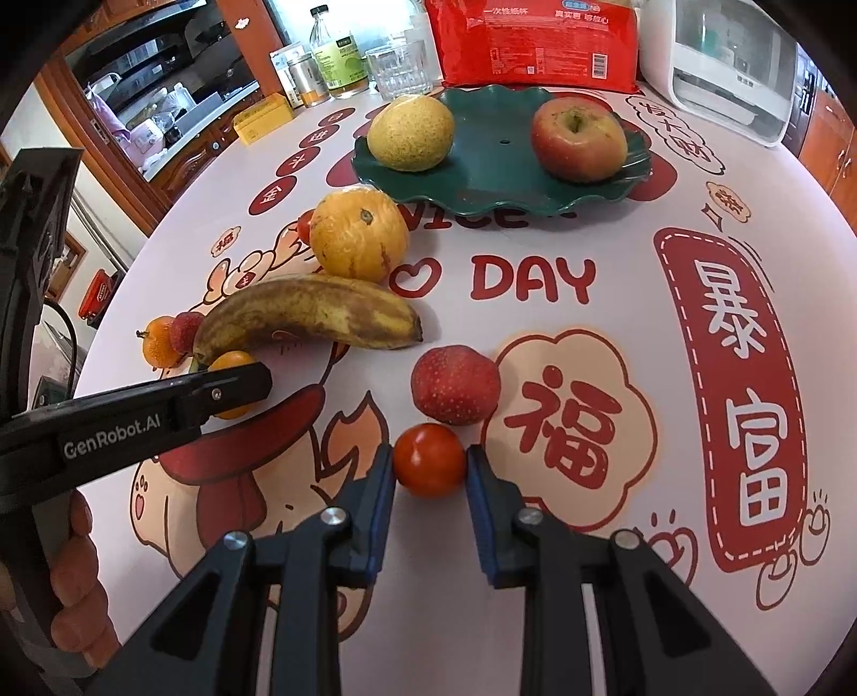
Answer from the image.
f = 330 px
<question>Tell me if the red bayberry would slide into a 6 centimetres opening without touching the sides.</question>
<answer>yes</answer>
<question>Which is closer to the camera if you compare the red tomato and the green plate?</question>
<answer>the red tomato</answer>
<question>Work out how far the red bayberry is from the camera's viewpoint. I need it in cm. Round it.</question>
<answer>The camera is 12 centimetres from the red bayberry.</answer>
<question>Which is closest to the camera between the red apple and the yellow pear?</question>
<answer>the red apple</answer>
